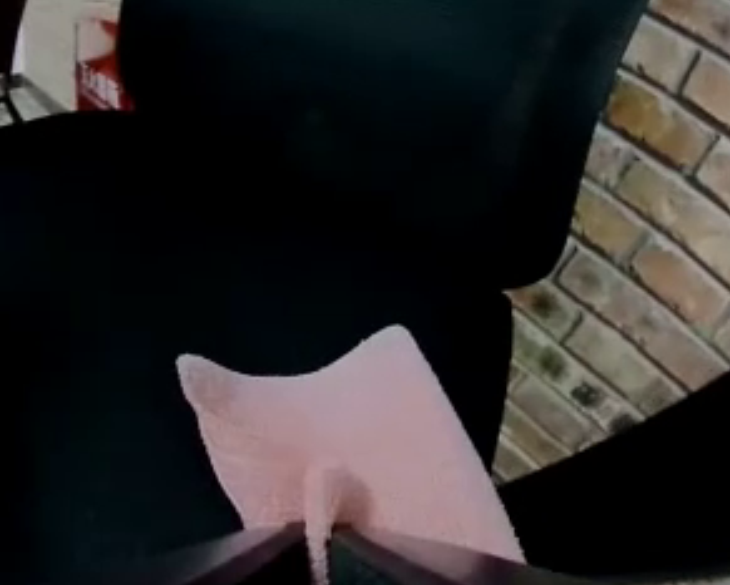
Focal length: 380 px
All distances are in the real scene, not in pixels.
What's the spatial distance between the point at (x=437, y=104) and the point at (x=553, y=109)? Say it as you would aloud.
Three inches.

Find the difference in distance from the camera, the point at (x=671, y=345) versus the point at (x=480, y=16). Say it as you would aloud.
Six inches.

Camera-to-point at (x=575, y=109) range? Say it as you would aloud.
Nine inches.

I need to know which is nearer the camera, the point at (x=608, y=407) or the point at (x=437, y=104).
The point at (x=437, y=104).

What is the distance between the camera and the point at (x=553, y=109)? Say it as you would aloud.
Nine inches.

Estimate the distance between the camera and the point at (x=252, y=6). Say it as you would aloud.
Eleven inches.

